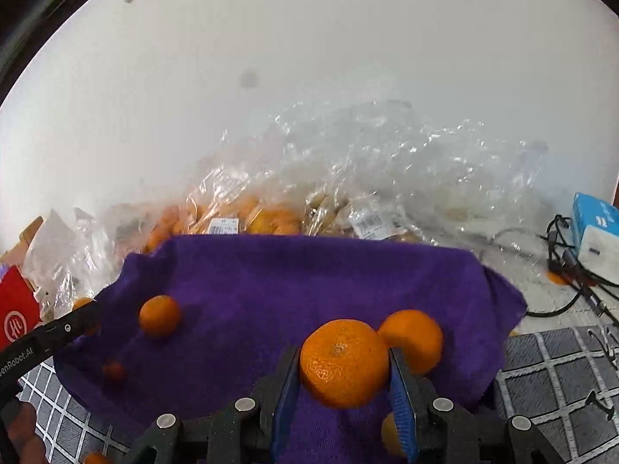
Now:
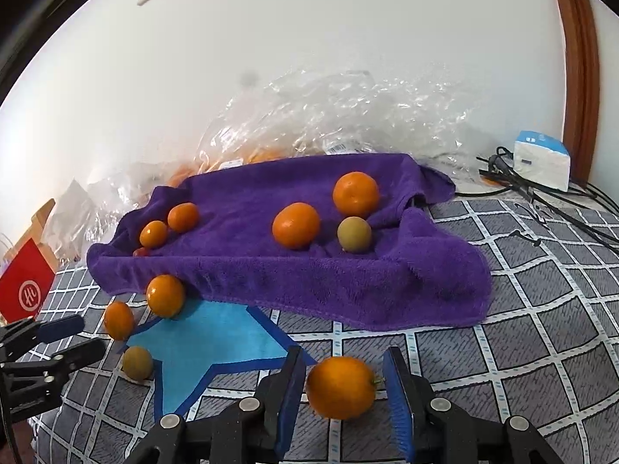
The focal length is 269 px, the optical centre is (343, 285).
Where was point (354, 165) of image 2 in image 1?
[396, 262]
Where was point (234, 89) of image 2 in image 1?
[233, 114]
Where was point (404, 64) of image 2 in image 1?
[456, 97]
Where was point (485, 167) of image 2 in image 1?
[546, 250]
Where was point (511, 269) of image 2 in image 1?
[578, 457]
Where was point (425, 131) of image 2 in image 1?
[481, 198]
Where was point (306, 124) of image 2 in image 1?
[326, 171]
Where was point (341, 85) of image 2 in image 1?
[374, 120]
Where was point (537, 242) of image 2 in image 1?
[610, 413]
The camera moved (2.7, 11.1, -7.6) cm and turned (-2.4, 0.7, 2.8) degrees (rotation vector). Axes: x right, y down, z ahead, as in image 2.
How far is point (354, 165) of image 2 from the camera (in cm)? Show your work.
In image 1: (396, 262)
Lens distortion: too large to triangulate
Depth by eye ≈ 29.4 cm
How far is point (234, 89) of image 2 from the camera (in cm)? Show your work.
In image 1: (233, 114)
Lens distortion: too large to triangulate
Depth by eye ≈ 36.0 cm
